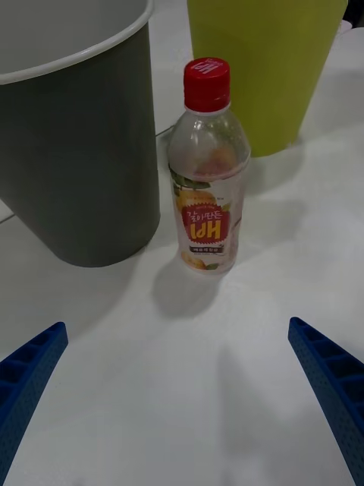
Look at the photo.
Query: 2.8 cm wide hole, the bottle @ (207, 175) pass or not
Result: No
